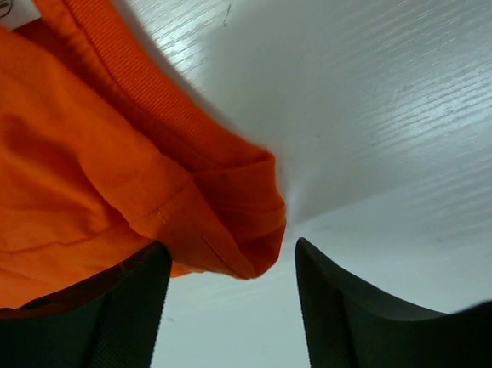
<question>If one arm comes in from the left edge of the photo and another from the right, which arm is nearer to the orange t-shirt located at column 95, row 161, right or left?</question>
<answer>left</answer>
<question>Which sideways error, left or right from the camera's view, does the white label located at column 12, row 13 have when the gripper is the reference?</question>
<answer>left</answer>
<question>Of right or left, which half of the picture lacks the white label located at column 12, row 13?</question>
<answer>right</answer>
